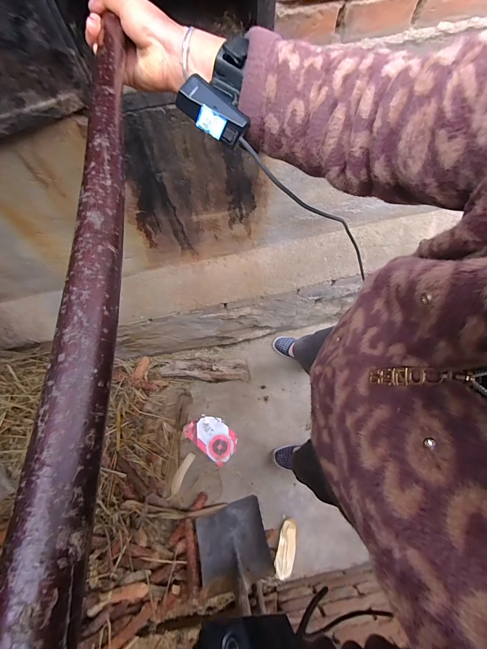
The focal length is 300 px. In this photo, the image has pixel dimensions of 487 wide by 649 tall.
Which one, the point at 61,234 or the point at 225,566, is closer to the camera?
the point at 61,234

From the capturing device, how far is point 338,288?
1012 mm

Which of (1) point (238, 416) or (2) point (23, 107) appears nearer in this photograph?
(2) point (23, 107)

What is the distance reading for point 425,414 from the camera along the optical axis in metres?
0.206

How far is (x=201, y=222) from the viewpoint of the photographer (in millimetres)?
740

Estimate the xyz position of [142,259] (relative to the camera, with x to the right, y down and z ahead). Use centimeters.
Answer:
(-27.3, -17.6, 81.8)

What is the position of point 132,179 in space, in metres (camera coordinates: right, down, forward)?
(-0.215, -0.280, 0.585)

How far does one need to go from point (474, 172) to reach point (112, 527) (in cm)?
120.6

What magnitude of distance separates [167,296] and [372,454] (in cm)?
77.7

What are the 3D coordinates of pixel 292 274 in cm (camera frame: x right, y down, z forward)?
(15.0, -15.3, 92.3)

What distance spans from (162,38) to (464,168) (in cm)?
31.2

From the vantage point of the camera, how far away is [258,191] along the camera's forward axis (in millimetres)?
689

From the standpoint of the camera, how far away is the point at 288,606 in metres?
0.871

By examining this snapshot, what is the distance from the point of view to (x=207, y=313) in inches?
38.68

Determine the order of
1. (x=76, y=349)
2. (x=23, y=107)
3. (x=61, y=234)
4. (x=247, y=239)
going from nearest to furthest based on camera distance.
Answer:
1. (x=76, y=349)
2. (x=23, y=107)
3. (x=61, y=234)
4. (x=247, y=239)

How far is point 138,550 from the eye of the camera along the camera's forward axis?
3.236 feet

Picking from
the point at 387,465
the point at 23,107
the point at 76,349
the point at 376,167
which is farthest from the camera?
the point at 23,107

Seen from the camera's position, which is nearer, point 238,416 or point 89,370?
point 89,370

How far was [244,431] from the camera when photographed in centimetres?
116.8

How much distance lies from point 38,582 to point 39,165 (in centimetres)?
63.0

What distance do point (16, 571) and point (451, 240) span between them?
0.940ft

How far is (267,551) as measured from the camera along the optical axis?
946 millimetres

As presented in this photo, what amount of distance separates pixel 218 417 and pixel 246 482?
0.250m
